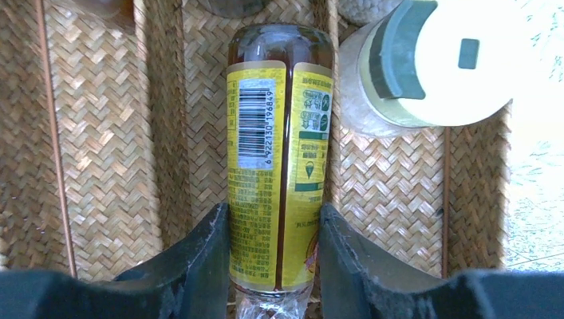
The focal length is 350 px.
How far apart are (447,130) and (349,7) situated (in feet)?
0.320

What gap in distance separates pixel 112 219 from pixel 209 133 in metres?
0.087

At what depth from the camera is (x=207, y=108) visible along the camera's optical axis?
0.219 m

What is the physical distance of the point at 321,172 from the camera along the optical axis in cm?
13.8

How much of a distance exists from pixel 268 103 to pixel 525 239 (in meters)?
0.211

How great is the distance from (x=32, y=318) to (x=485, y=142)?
0.200 meters

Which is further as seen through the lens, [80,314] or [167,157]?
[167,157]

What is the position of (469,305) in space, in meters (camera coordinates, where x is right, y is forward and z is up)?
(0.018, 0.033, -0.014)

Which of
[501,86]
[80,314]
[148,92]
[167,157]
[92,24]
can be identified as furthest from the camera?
[92,24]

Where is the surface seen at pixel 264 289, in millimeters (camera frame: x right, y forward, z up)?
(-7, 135, -52)

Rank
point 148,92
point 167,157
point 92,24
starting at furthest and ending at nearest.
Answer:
point 92,24 > point 167,157 > point 148,92

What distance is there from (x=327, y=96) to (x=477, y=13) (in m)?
0.055

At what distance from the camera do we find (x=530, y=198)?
0.227 m

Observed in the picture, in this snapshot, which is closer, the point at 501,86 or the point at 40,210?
the point at 501,86

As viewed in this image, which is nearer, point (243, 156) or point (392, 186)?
point (243, 156)

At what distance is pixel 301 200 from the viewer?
0.434ft

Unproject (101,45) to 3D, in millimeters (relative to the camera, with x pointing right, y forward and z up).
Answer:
(-113, 215, 72)

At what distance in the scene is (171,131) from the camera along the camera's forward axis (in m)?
0.195

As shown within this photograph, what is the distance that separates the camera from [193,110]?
0.717 ft

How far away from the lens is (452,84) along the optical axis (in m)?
0.111

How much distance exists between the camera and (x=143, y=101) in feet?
0.514

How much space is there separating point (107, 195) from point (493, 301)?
23.4cm

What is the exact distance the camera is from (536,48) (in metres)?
0.219
